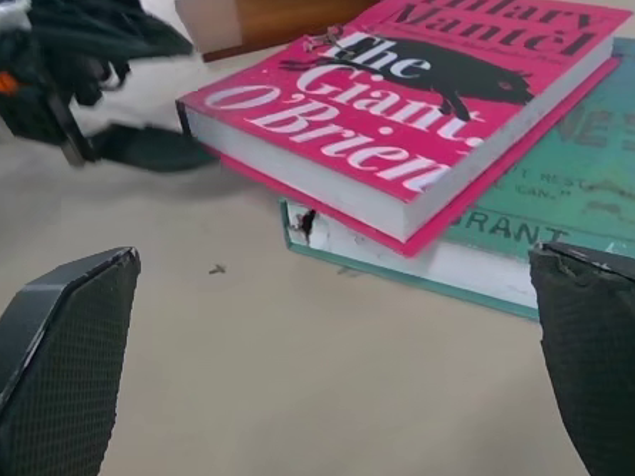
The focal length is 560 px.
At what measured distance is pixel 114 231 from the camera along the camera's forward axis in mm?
317

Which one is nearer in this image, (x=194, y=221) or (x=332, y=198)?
(x=332, y=198)

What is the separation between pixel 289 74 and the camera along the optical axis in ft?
1.05

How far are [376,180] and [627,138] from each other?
0.483ft

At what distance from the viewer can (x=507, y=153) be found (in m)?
0.28

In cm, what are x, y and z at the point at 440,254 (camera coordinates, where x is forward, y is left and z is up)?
(25.5, -5.5, -0.7)

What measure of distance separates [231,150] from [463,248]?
0.433ft

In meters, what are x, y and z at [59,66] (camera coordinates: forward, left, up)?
(0.269, 0.131, 0.087)

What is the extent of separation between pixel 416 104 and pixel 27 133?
0.672 feet

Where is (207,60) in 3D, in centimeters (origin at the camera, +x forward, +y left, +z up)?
(48.2, 9.8, 15.8)

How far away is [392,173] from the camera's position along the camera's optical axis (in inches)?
9.53

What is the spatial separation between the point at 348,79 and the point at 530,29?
0.400ft

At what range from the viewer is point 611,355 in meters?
0.08

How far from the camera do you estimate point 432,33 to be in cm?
34.4

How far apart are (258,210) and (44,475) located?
26.3 centimetres

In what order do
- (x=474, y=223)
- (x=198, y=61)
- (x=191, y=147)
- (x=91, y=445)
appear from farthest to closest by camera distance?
(x=198, y=61) → (x=191, y=147) → (x=474, y=223) → (x=91, y=445)

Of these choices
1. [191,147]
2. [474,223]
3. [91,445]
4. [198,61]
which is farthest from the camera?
[198,61]

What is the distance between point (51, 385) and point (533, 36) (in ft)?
1.11

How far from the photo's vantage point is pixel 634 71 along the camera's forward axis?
1.126 feet

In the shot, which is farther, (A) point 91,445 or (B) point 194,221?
(B) point 194,221

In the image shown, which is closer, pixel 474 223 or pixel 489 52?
pixel 474 223

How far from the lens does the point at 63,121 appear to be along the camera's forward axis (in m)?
0.28

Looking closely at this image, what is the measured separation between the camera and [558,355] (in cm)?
9.2
